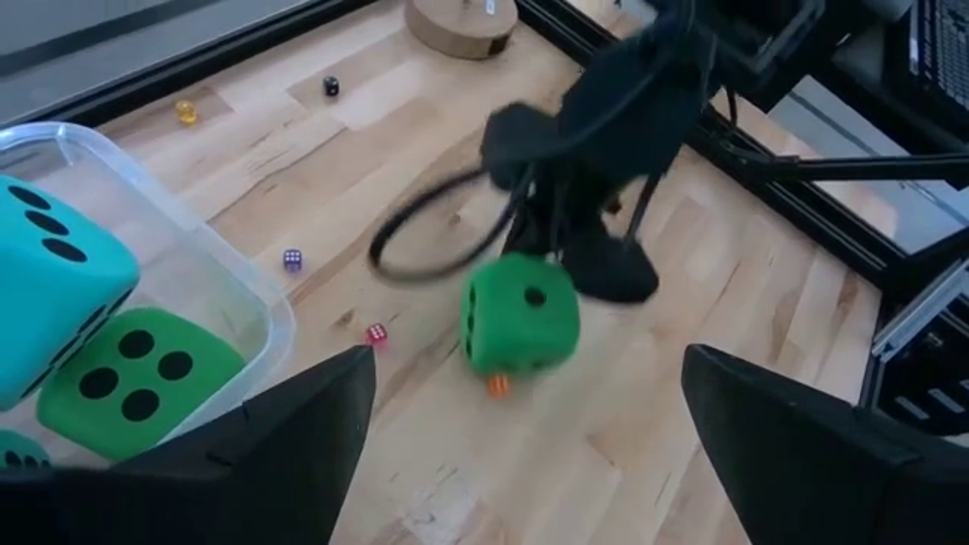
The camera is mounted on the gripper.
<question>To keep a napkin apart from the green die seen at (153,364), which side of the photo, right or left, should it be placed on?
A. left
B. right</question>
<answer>B. right</answer>
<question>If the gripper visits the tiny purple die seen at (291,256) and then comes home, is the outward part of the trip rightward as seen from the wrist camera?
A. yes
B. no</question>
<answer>B. no</answer>
